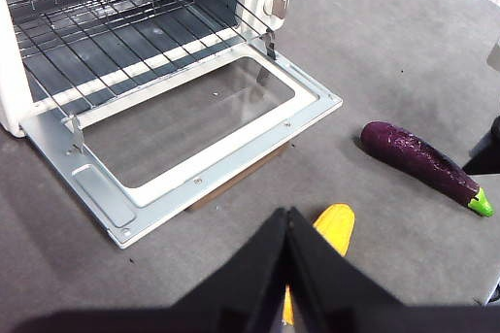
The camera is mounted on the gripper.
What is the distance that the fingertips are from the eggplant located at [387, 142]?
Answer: Estimated at 15.9 in.
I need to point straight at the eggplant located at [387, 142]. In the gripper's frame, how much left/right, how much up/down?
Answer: Move 4.6 in right and 4.6 in down.
